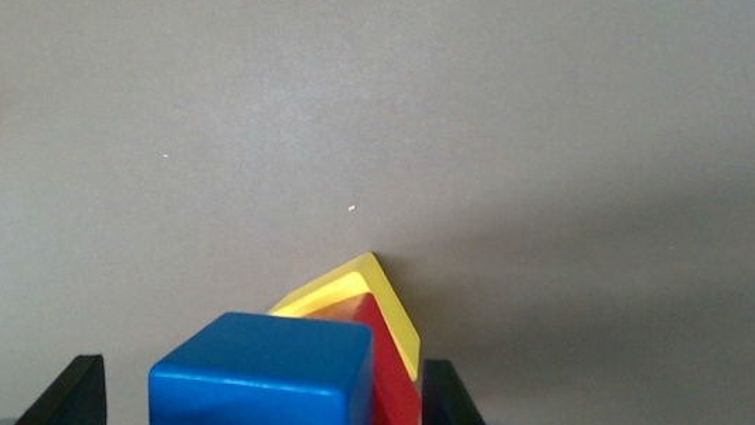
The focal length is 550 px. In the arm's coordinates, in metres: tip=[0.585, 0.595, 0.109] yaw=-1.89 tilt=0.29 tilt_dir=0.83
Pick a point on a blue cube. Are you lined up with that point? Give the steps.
Blue cube: pixel (261, 420)
Where the gripper would land: (270, 373)
Error right in the image ~ 0.010 m
Error up in the image ~ 0.002 m
Image right, in the arm's axes = (cos(yaw), sin(yaw)) = (cos(-1.89), sin(-1.89)) = (-0.314, -0.949)
Image up, in the arm's axes = (-sin(yaw), cos(yaw)) = (0.949, -0.314)
Move = error right * image right + error up * image up = 0.010 * (-0.314, -0.949) + 0.002 * (0.949, -0.314) = (-0.001, -0.010) m
New position = tip + move = (0.585, 0.595) + (-0.001, -0.010) = (0.584, 0.585) m
Distance to move = sqrt((-0.001)**2 + (-0.010)**2) = 0.010 m
Lined up (within 0.02 m)? 0.010 < 0.02, so yes
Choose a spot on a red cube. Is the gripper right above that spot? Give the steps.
Red cube: pixel (391, 400)
Where the gripper would land: (270, 373)
Error right in the image ~ 0.034 m
Error up in the image ~ -0.012 m
Image right, in the arm's axes = (cos(yaw), sin(yaw)) = (cos(-1.89), sin(-1.89)) = (-0.314, -0.949)
Image up, in the arm's axes = (-sin(yaw), cos(yaw)) = (0.949, -0.314)
Move = error right * image right + error up * image up = 0.034 * (-0.314, -0.949) + (-0.012) * (0.949, -0.314) = (-0.022, -0.028) m
New position = tip + move = (0.585, 0.595) + (-0.022, -0.028) = (0.563, 0.567) m
Distance to move = sqrt((-0.022)**2 + (-0.028)**2) = 0.036 m
Lined up (within 0.02 m)? 0.036 >= 0.02, so no
